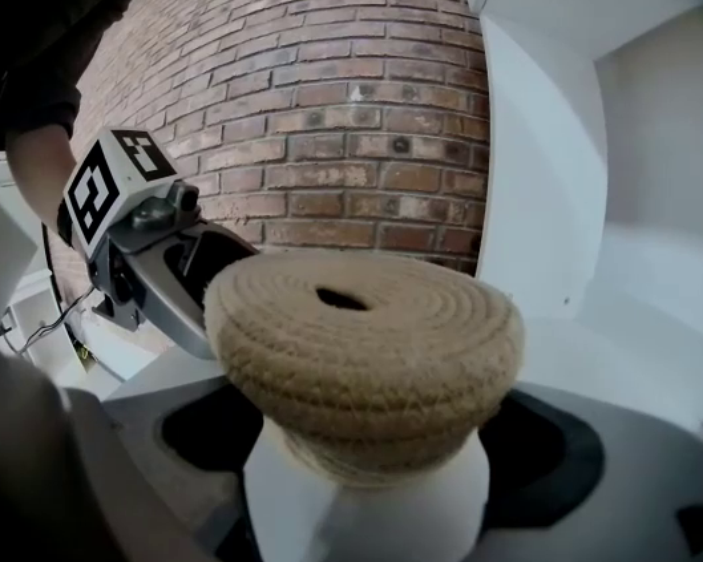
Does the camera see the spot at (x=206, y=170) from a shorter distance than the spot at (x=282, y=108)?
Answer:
No
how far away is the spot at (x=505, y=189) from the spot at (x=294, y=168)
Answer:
0.376m
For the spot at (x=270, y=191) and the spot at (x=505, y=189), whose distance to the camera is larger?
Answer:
The spot at (x=270, y=191)
